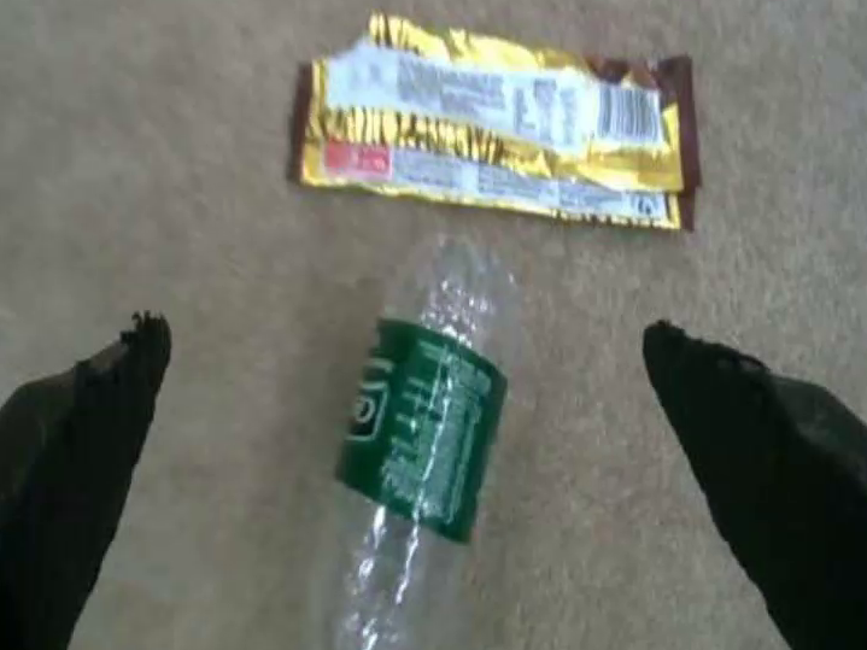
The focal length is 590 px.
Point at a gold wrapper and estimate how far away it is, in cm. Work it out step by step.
Pixel: (494, 138)
Edges: (307, 95), (687, 143)
Size in the image = √((687 - 307)² + (143 - 95)²) = 383 px
Real size ≈ 21.0 cm
Depth = focal length × real size / size in the image = 590 × 21.0 / 383 = 32.3 cm
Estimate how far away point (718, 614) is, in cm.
28.9
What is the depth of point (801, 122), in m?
0.341
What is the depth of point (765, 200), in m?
0.331
